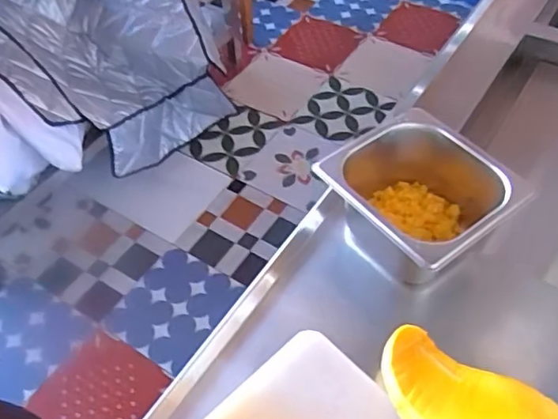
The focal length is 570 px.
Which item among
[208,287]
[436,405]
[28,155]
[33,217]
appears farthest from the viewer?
[33,217]

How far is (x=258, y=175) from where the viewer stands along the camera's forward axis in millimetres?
1910

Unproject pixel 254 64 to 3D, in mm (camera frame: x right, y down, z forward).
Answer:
(-101, -590, 2309)

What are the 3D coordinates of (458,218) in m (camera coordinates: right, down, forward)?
(0.212, 0.011, 0.673)

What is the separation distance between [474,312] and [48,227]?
4.777 feet

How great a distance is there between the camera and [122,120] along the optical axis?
65.51 inches

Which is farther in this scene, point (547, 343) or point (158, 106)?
point (158, 106)

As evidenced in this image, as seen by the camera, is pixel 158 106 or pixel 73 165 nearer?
pixel 73 165

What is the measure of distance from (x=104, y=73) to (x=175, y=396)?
4.972 feet

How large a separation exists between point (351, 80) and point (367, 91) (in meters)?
0.133

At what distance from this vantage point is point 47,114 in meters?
1.457

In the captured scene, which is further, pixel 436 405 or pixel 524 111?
pixel 524 111

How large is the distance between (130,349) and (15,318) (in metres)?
0.360

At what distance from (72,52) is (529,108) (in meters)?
1.463

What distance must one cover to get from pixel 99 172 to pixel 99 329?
2.025 feet

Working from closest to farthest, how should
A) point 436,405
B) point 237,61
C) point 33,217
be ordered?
point 436,405 < point 33,217 < point 237,61

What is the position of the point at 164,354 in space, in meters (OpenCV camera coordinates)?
(-0.299, 0.377, 1.478)

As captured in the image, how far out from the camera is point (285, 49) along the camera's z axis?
244.1 centimetres

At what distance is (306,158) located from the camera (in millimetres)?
1948

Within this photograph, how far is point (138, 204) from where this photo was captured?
1866 millimetres

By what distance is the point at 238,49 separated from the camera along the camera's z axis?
92.41 inches

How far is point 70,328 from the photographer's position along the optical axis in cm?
155.2

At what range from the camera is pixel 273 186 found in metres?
1.865
